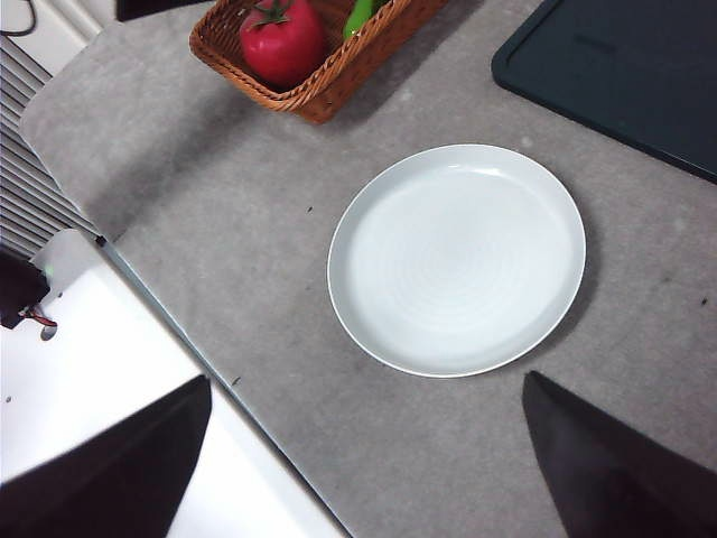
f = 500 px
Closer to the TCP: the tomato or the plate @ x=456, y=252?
the plate
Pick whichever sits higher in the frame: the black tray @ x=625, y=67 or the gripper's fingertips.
the black tray @ x=625, y=67
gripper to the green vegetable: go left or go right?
left
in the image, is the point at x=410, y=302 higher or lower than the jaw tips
higher
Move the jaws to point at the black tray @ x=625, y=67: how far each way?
right 0.200 metres and up 0.074 metres
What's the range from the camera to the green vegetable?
0.465 metres
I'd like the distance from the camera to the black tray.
0.394 metres
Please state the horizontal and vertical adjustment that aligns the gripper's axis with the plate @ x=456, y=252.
right 0.066 metres and down 0.054 metres
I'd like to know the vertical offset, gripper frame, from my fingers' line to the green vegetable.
up 0.116 metres
